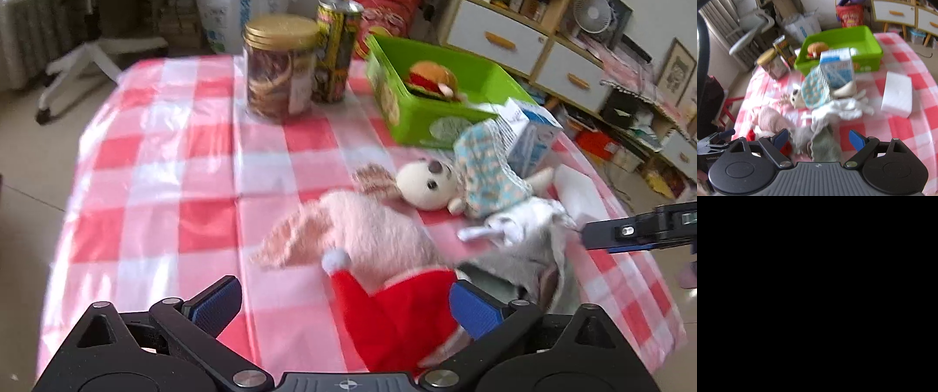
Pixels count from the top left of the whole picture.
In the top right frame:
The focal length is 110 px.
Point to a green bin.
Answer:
(867, 44)

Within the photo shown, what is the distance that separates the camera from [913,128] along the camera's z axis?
17.1 cm

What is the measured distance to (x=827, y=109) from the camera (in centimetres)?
20.4

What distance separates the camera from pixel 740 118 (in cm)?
40.5

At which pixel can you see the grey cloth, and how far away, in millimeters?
[825,144], 183 millimeters

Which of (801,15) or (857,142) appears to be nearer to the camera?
(857,142)

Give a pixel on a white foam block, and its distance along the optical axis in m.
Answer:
[897,96], 0.191 m

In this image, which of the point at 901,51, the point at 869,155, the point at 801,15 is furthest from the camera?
the point at 801,15

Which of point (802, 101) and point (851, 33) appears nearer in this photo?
point (802, 101)

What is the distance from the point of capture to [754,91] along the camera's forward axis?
1.494ft

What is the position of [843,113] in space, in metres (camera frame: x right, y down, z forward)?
(0.044, 0.015, 0.194)

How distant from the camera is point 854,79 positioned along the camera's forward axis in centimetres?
23.8

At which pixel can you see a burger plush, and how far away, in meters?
(817, 48), 0.298 meters

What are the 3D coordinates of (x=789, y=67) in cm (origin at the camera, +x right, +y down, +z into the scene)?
(-11.5, -15.1, 42.3)

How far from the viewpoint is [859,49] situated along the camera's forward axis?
351mm

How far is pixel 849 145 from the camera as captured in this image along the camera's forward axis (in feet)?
0.691

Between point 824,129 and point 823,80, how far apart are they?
11.4 centimetres

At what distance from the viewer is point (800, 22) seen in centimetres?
87.1

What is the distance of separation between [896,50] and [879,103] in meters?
0.246

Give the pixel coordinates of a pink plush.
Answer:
(769, 119)

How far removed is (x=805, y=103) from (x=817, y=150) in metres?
0.113

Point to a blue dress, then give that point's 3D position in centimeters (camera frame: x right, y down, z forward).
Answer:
(813,90), at (-1.2, -3.3, 26.0)

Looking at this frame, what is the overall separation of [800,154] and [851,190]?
0.220 meters
